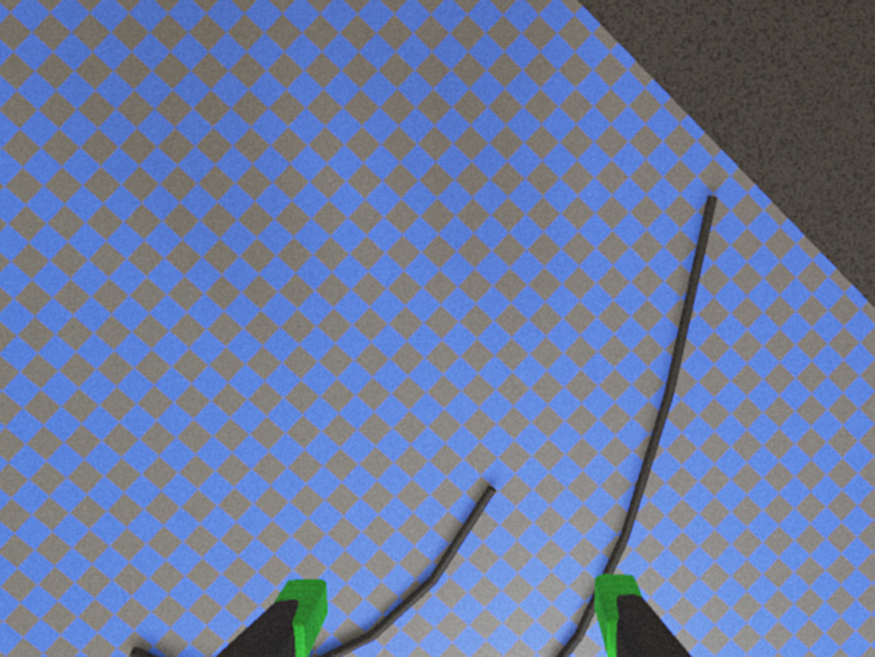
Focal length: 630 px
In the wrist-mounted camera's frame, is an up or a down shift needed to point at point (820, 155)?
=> Up
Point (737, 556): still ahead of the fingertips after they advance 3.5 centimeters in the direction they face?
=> Yes
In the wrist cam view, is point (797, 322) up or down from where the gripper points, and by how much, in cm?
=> 5.5 centimeters up
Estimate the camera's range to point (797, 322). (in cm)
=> About 23.5 centimeters
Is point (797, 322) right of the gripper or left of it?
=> Right
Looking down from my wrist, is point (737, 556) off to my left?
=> No
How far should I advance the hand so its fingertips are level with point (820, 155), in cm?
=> About 9.4 centimeters
